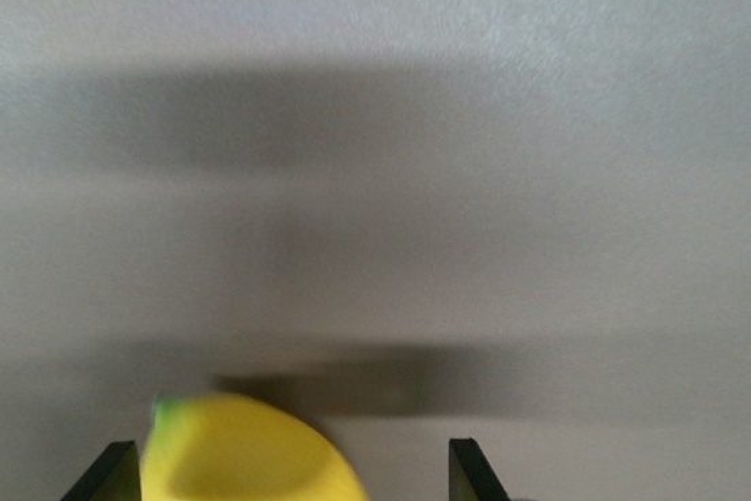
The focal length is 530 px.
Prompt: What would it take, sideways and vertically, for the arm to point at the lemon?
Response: left 0.4 inches / down 0.1 inches

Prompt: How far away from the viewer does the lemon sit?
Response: 5.5 inches

